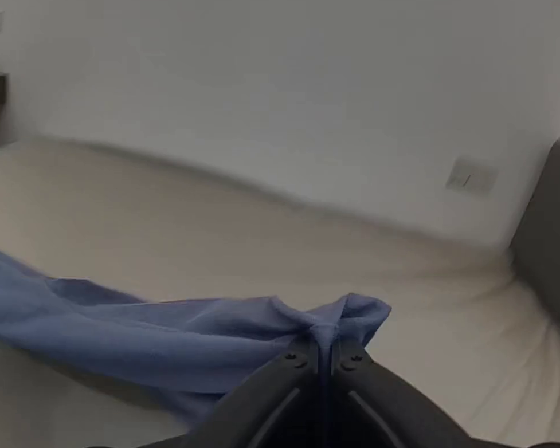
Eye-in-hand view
the spot at [416, 353] depth from viewpoint (metres): 0.55
point-to-point distance the spot at [130, 164]–the spot at [374, 179] (metres): 0.86
camera depth of the spot at [545, 270] (metres): 0.81
the spot at [434, 396] depth (metres): 0.46
estimated depth of the spot at [374, 179] (metres): 1.05
